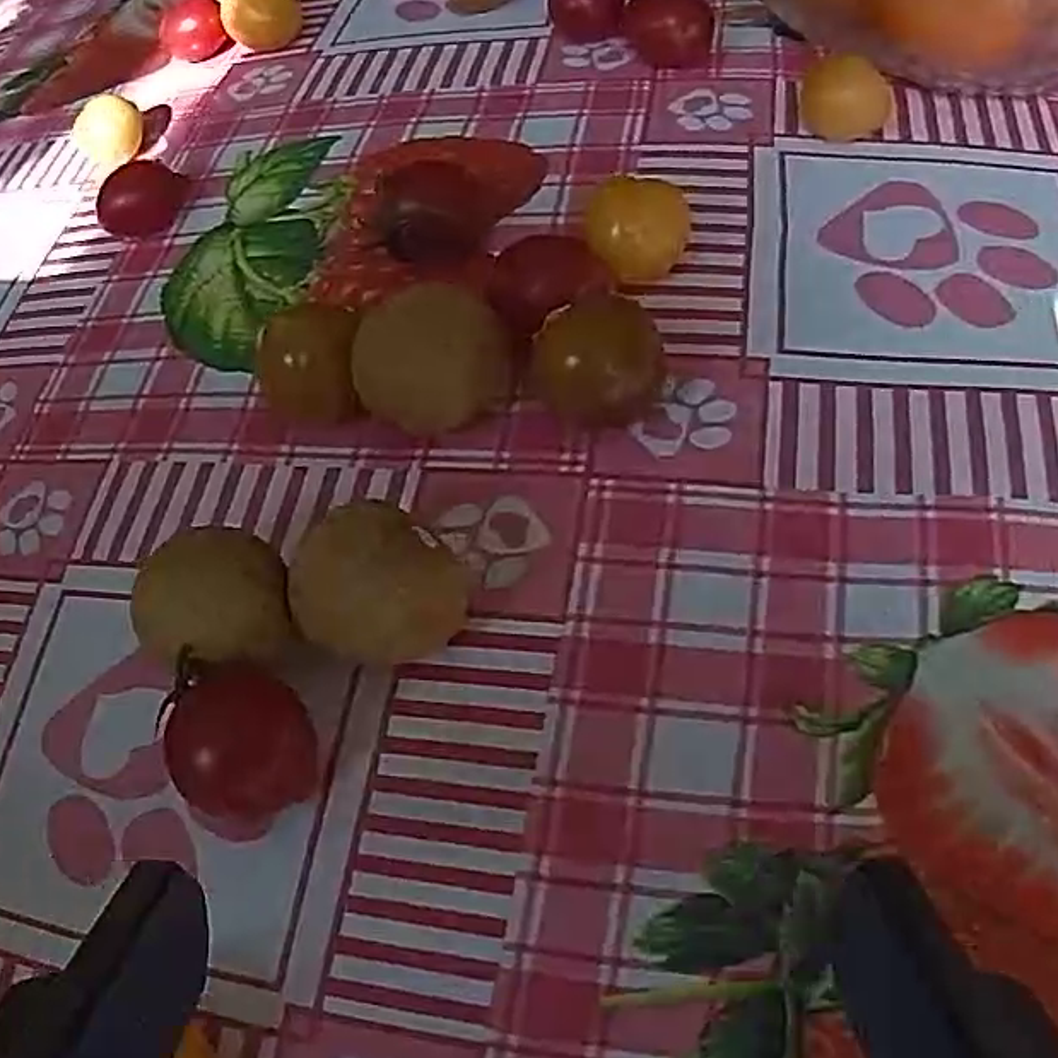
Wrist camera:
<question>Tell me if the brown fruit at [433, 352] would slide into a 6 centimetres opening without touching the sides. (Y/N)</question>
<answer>Y</answer>
